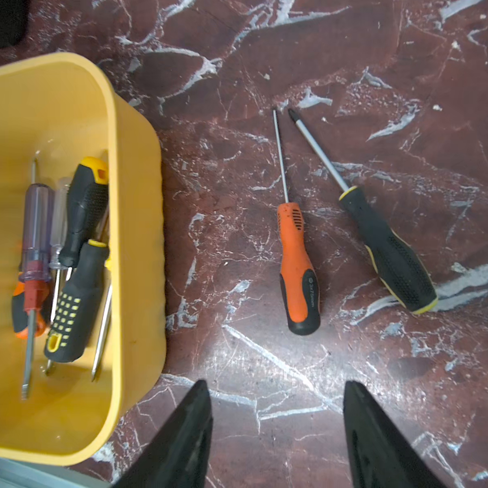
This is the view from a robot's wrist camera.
<question>What's the approach distance from the fingertips to the screwdriver at x=399, y=268 (cm)? Round it. Just the number.</question>
<answer>8</answer>
<question>After a 8 cm push forward along its pointing axis, is the end effector still shy of the yellow storage box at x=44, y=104? Yes or no?</question>
<answer>yes</answer>
<question>does the gripper need to shift left to line up with the yellow storage box
Yes or no?</question>
<answer>yes</answer>
<question>How far sideways must you move the gripper to be aligned with the screwdriver at x=399, y=268 (cm)? Round it.</question>
<answer>7 to the right</answer>
